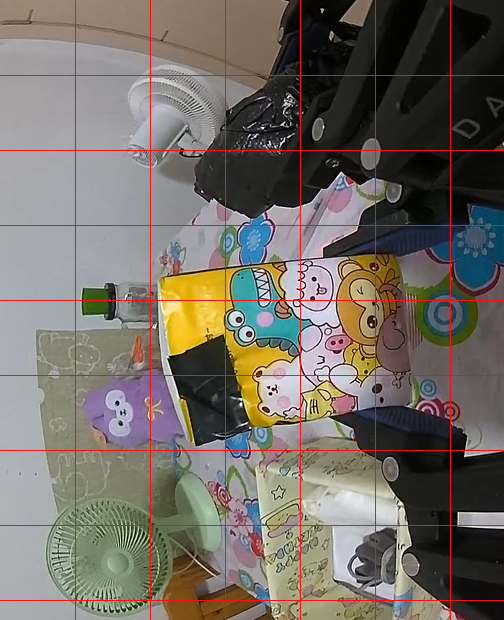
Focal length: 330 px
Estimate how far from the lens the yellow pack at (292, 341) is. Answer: 9.3 centimetres
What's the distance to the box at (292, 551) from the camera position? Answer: 26.4 centimetres
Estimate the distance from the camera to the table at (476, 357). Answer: 21.1 centimetres
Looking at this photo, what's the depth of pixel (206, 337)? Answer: 9.1 centimetres
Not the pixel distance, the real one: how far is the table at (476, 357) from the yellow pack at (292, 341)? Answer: 20.1 centimetres
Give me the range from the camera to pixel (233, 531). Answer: 48.1 centimetres
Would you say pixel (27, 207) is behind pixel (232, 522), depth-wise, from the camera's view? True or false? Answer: True
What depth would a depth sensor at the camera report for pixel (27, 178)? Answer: 65.3 centimetres
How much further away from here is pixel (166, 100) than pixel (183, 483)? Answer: 9.4 centimetres
